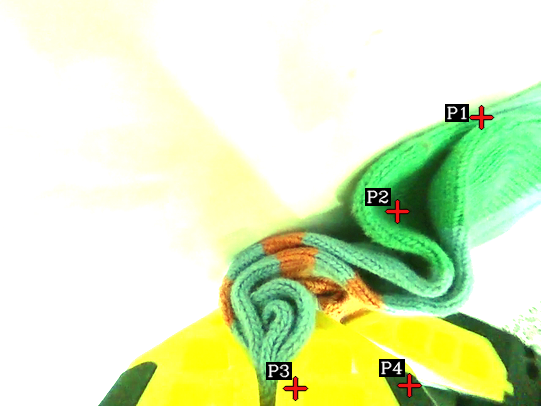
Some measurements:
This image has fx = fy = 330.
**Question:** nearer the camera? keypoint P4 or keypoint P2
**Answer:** Keypoint P4.

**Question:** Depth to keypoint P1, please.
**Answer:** 8.0 centimeters.

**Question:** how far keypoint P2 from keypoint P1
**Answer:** 3.0 centimeters.

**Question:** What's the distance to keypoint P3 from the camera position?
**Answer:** 5.6 centimeters.

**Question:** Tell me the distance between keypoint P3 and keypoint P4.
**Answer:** 2.0 centimeters.

